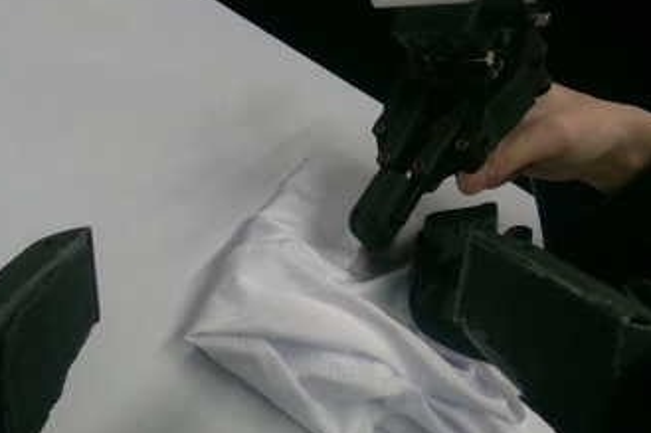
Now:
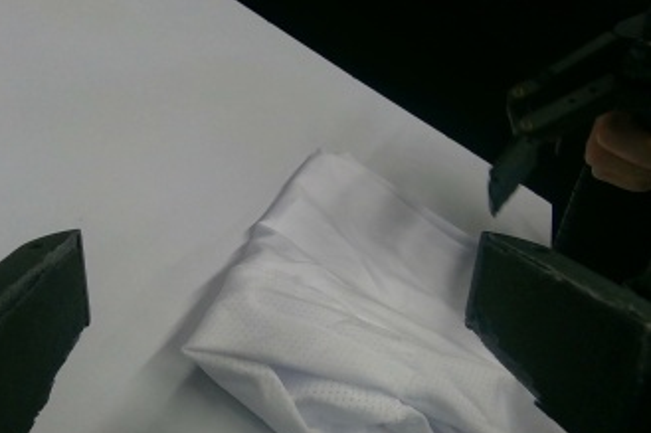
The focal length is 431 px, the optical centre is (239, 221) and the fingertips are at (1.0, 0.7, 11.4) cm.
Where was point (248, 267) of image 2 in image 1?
[246, 255]
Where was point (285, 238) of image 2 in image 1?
[281, 229]
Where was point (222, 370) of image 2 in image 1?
[225, 353]
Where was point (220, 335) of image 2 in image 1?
[221, 317]
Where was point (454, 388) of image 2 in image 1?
[448, 363]
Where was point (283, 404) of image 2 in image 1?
[286, 380]
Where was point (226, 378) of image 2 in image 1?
[230, 360]
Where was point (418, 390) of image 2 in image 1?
[412, 363]
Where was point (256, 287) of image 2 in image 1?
[254, 273]
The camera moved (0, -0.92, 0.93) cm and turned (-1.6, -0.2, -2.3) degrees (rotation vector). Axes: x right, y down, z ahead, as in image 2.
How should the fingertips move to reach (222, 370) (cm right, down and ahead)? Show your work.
In image 1: (225, 353)
Lens distortion: small
Corrected for the turn = (225, 353) rotated by (1.6, 0.2, 2.3) degrees = (222, 339)
Disparity in y = 339 - 370 = -31 px
Pixels from centre = 339 - 221 = 118 px
Depth = (focal length × move down - pixels from centre × move ahead) / disparity = (431 × (-0.92) - 118 × 0.93) / (-31) = (-396.52 - 109.74) / (-31) = -506.26 / (-31) = 16.3 cm
Right of the camera = (x - centre x) × depth / focal length = (222 - 239) × 16.3 / 431 = -0.6 cm
Down from the camera = (y - centre y) × depth / focal length = (370 - 221) × 16.3 / 431 = 5.6 cm
Offset = (right, down, depth) - fingertips = (-0.6, 5.6, 16.3) - (1.0, 0.7, 11.4) = (-1.6, 4.9, 4.9) cm
Between the fingers? no
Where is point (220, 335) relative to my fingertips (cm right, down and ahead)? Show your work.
In image 1: (221, 317)
Lens distortion: small
Corrected for the turn = (221, 317) rotated by (1.6, 0.2, 2.3) degrees = (219, 304)
Disparity in y = 304 - 335 = -31 px
Pixels from centre = 304 - 221 = 83 px
Depth = (focal length × move down - pixels from centre × move ahead) / disparity = (431 × (-0.92) - 83 × 0.93) / (-31) = (-396.52 - 77.19) / (-31) = -473.71 / (-31) = 15.3 cm
Right of the camera = (x - centre x) × depth / focal length = (220 - 239) × 15.3 / 431 = -0.7 cm
Down from the camera = (y - centre y) × depth / focal length = (335 - 221) × 15.3 / 431 = 4.0 cm
Offset = (right, down, depth) - fingertips = (-0.7, 4.0, 15.3) - (1.0, 0.7, 11.4) = (-1.7, 3.3, 3.9) cm
Between the fingers? no
